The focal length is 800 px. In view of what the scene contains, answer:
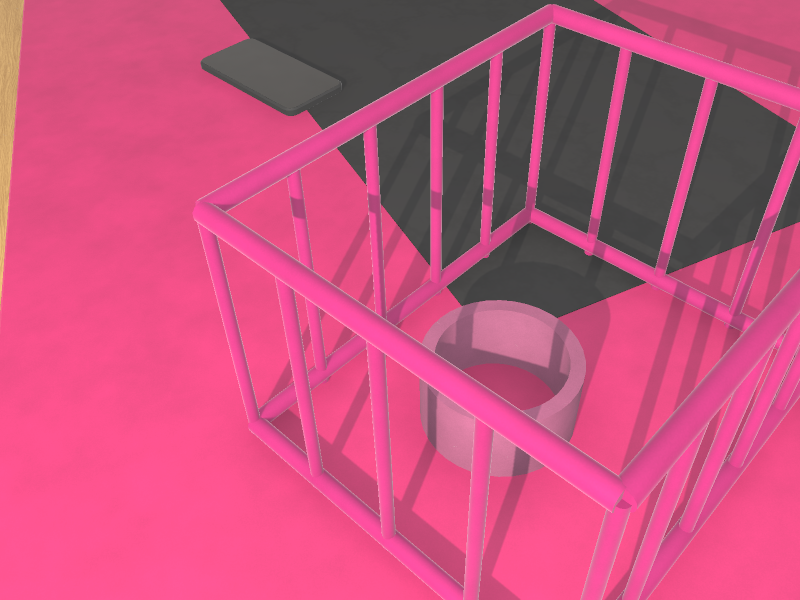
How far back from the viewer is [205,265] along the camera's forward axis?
0.588 metres

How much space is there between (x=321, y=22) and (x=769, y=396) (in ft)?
2.104

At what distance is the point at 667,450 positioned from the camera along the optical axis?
0.851 feet

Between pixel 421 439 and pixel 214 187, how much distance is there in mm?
302

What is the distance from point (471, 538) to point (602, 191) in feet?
0.948

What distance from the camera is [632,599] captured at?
37.8 centimetres

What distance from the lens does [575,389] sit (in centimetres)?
43.3

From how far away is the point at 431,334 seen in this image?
1.526ft

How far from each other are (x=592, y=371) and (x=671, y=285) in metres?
0.091

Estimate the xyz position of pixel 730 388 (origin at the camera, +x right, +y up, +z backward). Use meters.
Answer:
(0.115, -0.031, -0.279)

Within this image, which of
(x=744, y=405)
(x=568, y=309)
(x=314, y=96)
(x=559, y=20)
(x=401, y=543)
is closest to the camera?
(x=744, y=405)

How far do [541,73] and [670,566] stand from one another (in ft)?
1.017

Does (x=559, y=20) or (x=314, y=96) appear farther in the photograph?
(x=314, y=96)

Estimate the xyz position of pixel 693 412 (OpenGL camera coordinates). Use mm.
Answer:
(98, -38, -269)

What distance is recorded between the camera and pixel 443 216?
24.41 inches

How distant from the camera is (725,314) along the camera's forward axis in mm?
522

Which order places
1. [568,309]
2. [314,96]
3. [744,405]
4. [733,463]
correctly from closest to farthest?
[744,405], [733,463], [568,309], [314,96]

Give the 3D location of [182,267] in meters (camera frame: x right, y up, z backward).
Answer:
(-0.159, 0.024, -0.587)

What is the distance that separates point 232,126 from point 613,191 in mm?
338

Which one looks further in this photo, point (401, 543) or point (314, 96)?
point (314, 96)

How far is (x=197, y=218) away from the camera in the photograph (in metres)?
0.359

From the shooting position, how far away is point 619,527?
0.258m
